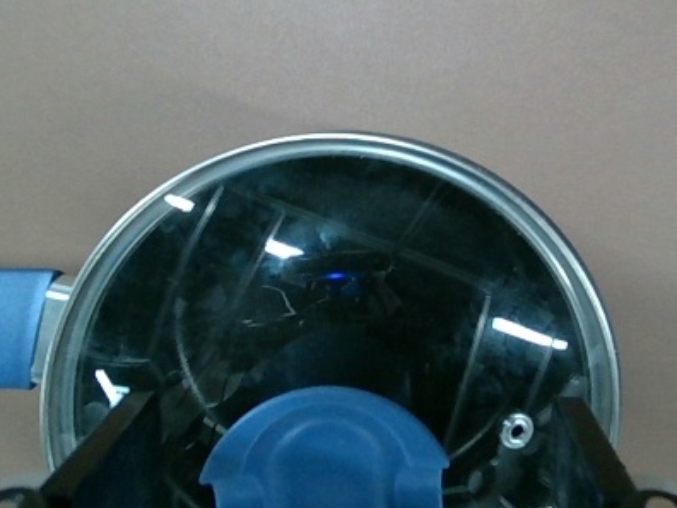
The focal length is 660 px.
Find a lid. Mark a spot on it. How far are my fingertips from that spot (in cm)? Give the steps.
Where the fingertips would meet: at (358, 408), depth ≈ 16.4 cm
Lid: at (378, 265), depth ≈ 20.1 cm
Ahead = object depth − fingertip depth = 20.1 − 16.4 = 3.7 cm
Right of the fingertips ≈ 0.4 cm
Down from the fingertips ≈ -3.0 cm
Straight-line distance = √(ahead² + right² + down²) = √(3.7² + 0.4² + (-3.0)²) = 4.8 cm
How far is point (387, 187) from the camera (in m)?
0.20
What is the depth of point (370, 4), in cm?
26.9
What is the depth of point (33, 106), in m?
0.27
